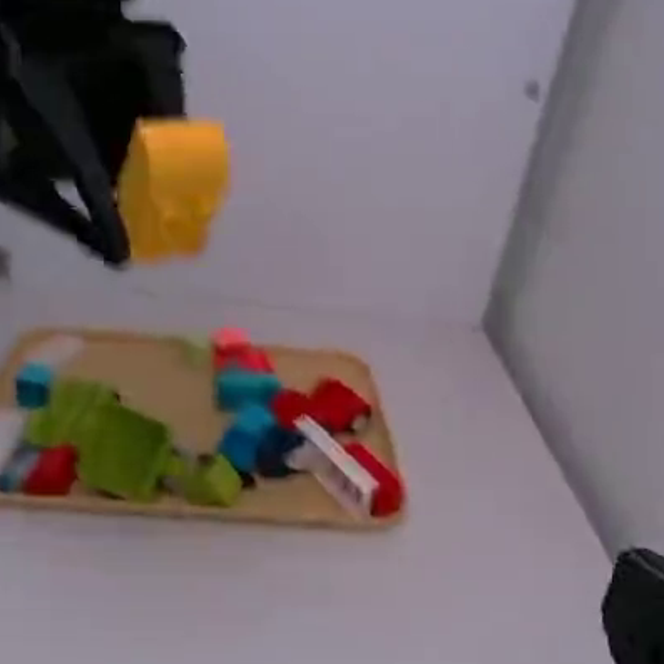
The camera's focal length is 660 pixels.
Which border of the frame, right or left, lies nearest the bright blue block at (x=35, y=375)? Answer in JSON.
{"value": "left"}
If some code reports x(the bright blue block at (x=35, y=375)) < x(the yellow block at (x=174, y=174)) for this photo, which way across the image, left or right, does its x-axis run? Answer in JSON.
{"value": "right"}
If a function returns true when its first argument is farther from the camera, does `check(the yellow block at (x=174, y=174), the bright blue block at (x=35, y=375))` return true? Answer in JSON.
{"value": "no"}
Tapping the yellow block at (x=174, y=174) on its left edge sends it which way, away from the centre or toward the centre of the image? Answer in JSON.
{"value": "toward the centre"}
If depth keying removed only the more distant of the yellow block at (x=174, y=174) and the bright blue block at (x=35, y=375), would the bright blue block at (x=35, y=375) disappear from the picture? Answer in JSON.
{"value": "yes"}
